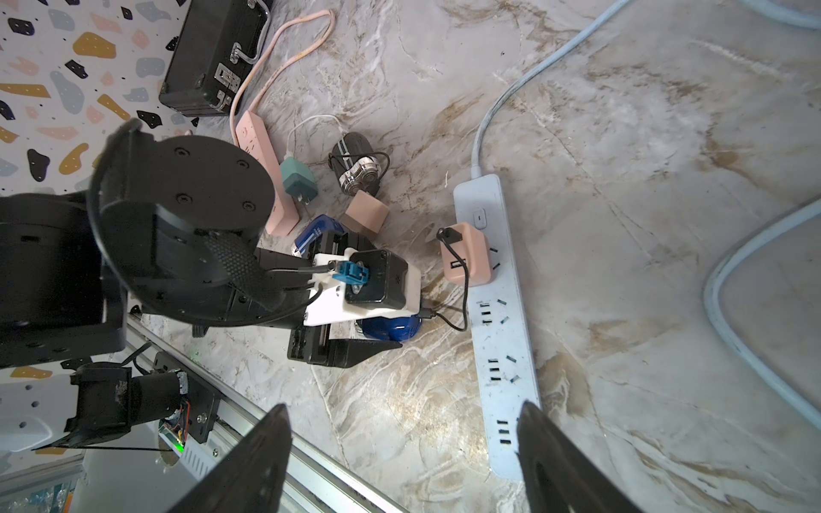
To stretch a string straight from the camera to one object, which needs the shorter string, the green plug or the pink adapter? The pink adapter
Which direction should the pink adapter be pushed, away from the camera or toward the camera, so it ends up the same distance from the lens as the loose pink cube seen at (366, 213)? Away from the camera
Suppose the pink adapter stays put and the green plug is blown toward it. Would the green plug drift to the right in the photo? Yes
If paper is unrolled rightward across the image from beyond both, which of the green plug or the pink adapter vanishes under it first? The green plug
